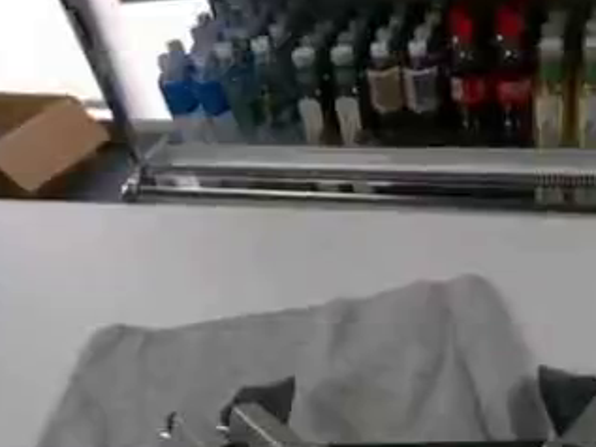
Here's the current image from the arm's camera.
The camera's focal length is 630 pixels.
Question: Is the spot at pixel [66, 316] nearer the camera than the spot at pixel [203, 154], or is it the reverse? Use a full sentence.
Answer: The nearer to the camera, of the spot at pixel [66, 316] and the spot at pixel [203, 154], is the spot at pixel [66, 316].

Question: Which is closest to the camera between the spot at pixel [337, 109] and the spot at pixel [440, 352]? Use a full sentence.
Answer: The nearer to the camera, of the spot at pixel [337, 109] and the spot at pixel [440, 352], is the spot at pixel [440, 352].

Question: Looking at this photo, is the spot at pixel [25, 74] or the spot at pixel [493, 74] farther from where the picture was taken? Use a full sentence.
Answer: In terms of distance to the camera, between the spot at pixel [25, 74] and the spot at pixel [493, 74] the larger belongs to the spot at pixel [25, 74].

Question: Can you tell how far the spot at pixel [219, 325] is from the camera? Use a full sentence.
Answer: The picture puts the spot at pixel [219, 325] at a depth of 11.0 inches.

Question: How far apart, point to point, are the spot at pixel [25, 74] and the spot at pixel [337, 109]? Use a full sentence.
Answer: distance from the spot at pixel [25, 74] to the spot at pixel [337, 109] is roughly 63.4 inches

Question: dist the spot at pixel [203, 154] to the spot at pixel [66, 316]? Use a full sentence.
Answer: The real-world distance between the spot at pixel [203, 154] and the spot at pixel [66, 316] is approximately 38.8 inches.

